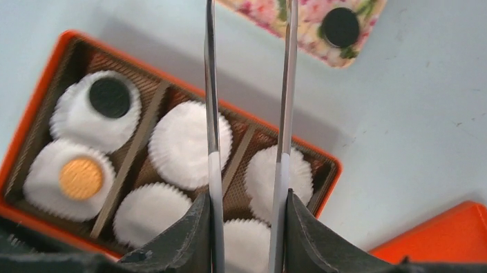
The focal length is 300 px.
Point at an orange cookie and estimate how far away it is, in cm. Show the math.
Pixel: (81, 178)
Opposite edges: (59, 178), (102, 178)
Size in pixels = 102 - 59 = 43 px
Physical size ≈ 5.0 cm
Depth = focal length · physical size / size in pixels = 300 · 5.0 / 43 = 34.9 cm
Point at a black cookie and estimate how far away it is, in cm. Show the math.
Pixel: (109, 96)
Opposite edges: (89, 98), (130, 98)
Size in pixels = 130 - 89 = 41 px
Physical size ≈ 4.5 cm
Depth = focal length · physical size / size in pixels = 300 · 4.5 / 41 = 32.9 cm
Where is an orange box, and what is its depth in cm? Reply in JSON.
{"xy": [7, 207], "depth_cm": 30.0}
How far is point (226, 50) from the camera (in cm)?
35.9
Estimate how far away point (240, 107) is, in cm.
36.4
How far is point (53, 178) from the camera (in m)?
0.341
